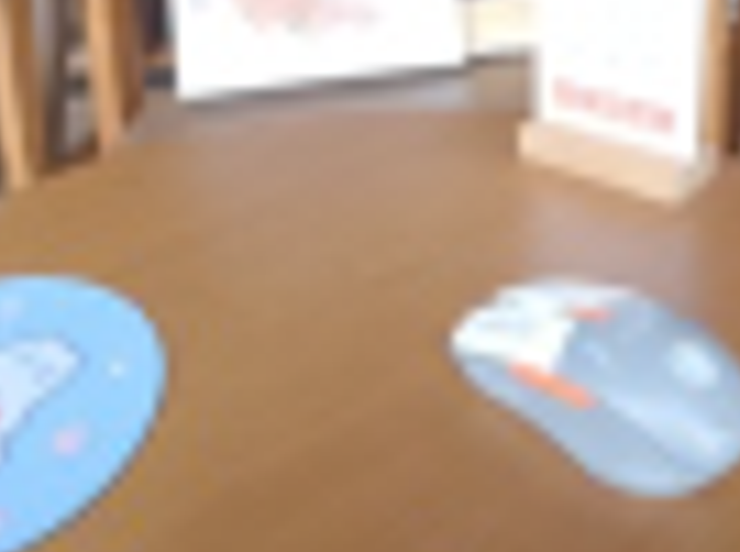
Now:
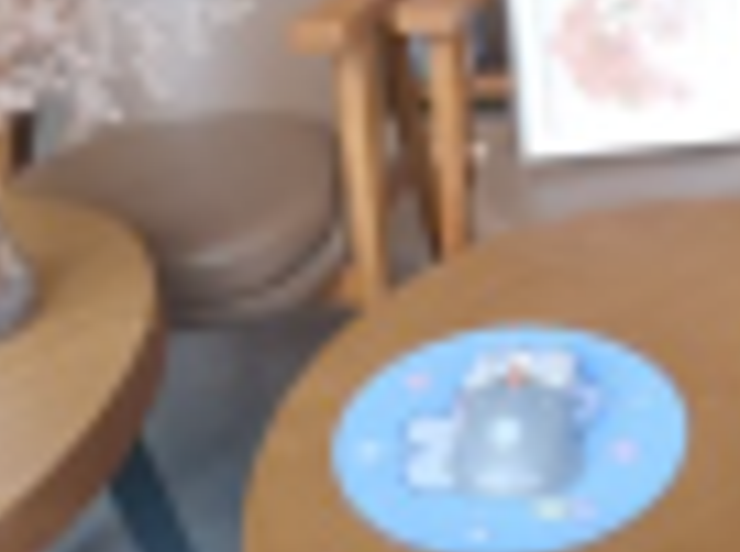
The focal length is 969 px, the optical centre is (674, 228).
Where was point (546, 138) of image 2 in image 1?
[203, 72]
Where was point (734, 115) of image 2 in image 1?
[426, 39]
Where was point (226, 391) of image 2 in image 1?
out of view
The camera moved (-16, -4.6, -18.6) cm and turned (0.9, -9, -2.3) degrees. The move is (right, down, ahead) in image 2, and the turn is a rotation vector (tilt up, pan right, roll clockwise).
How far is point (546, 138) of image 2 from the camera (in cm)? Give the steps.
Match in image 1: (203, 72)
Lens distortion: too large to triangulate
Depth by eye ≈ 107.4 cm
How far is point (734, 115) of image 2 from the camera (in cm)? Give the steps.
Match in image 1: (426, 39)
Lens distortion: too large to triangulate
Depth by eye ≈ 113.8 cm
